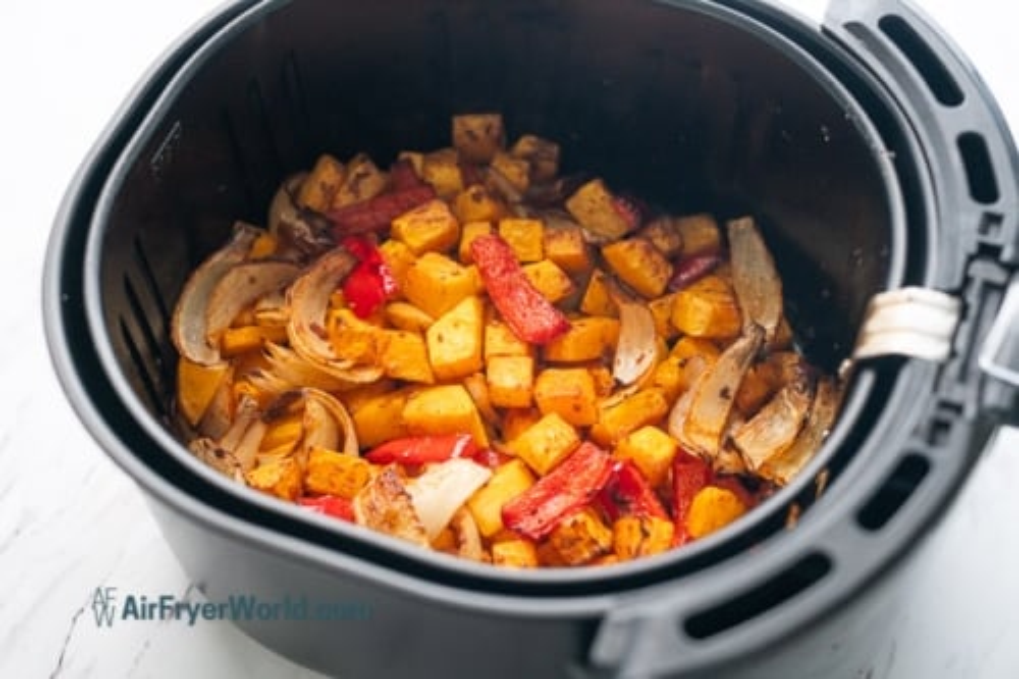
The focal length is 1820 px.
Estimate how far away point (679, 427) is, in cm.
53.0
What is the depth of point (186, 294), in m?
0.545
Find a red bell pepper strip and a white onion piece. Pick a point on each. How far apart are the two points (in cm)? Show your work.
Red bell pepper strip: pixel (422, 449), depth ≈ 52.5 cm
White onion piece: pixel (200, 294), depth ≈ 54.8 cm
Offset in the image plane ≈ 8.2 cm
Depth offset = 54.8 - 52.5 = 2.3 cm
Distance = √(offset in the image plane² + depth offset²) = √(8.2² + 2.3²) = 8.5 cm
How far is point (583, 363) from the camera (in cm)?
55.4
